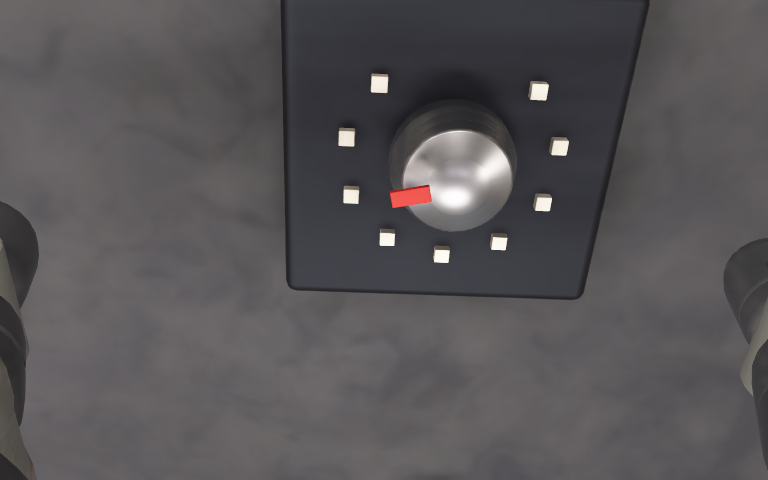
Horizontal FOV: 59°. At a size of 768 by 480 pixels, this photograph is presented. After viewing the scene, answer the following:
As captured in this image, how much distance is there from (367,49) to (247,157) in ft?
0.263

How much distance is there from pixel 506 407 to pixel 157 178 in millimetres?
212

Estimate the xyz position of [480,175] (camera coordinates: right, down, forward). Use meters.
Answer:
(0.034, -0.022, 0.237)

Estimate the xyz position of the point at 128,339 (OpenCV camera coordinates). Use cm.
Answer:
(-12.7, 4.9, 33.8)

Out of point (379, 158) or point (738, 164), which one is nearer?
point (379, 158)

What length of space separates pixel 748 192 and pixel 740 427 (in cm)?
14.6

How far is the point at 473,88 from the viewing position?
0.249m

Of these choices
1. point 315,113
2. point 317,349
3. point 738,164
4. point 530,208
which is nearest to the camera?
point 315,113

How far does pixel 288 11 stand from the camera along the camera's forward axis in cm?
23.5

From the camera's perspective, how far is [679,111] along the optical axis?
28.6 centimetres

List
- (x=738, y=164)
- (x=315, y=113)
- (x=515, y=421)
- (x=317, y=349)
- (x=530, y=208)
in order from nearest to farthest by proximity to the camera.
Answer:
(x=315, y=113) < (x=530, y=208) < (x=738, y=164) < (x=317, y=349) < (x=515, y=421)

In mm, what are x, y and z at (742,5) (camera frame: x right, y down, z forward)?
(140, -91, 265)

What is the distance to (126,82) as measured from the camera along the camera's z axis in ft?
0.906

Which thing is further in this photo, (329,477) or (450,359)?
(329,477)

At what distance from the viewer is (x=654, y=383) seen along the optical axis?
14.06 inches

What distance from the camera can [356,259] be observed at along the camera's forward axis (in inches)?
11.15

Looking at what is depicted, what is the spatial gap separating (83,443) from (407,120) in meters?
0.261

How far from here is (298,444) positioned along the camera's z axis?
37.4 cm

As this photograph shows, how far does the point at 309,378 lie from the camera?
13.86 inches

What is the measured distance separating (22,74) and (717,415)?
376 millimetres

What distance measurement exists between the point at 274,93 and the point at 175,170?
57mm

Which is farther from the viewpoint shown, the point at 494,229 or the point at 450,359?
the point at 450,359

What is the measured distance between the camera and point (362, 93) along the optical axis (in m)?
0.249
